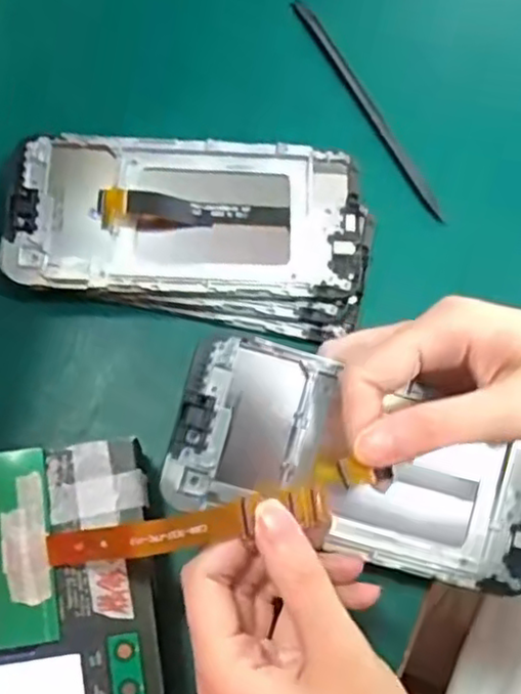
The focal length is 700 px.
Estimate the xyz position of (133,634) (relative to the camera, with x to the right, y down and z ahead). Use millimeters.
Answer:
(-48, 109, 250)

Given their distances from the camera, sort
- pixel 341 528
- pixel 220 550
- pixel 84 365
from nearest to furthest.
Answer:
1. pixel 220 550
2. pixel 341 528
3. pixel 84 365

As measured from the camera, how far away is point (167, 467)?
26.8 cm

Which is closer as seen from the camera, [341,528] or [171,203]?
[341,528]

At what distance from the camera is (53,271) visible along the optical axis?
1.021 feet

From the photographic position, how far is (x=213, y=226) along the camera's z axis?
330 mm

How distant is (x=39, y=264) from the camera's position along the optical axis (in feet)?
1.03

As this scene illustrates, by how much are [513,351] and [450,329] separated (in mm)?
23

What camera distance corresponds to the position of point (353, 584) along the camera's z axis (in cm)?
25.9

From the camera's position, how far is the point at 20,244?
1.035 ft

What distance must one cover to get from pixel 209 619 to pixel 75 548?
0.06m

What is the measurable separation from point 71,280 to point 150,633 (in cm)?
15.5

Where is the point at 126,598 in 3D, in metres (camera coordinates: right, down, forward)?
(-0.052, 0.097, 0.255)

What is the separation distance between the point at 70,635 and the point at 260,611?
7.4cm

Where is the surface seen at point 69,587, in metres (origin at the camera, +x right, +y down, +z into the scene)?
(-0.074, 0.093, 0.254)

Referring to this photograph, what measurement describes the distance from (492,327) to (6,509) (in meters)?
0.20

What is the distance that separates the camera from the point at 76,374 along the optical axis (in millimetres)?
320

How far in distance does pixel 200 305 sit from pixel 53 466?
9.8cm

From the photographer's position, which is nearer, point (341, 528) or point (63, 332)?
point (341, 528)

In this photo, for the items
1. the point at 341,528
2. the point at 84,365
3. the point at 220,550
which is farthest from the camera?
the point at 84,365

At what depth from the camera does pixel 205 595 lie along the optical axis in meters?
0.24

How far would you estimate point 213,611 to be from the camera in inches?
9.16
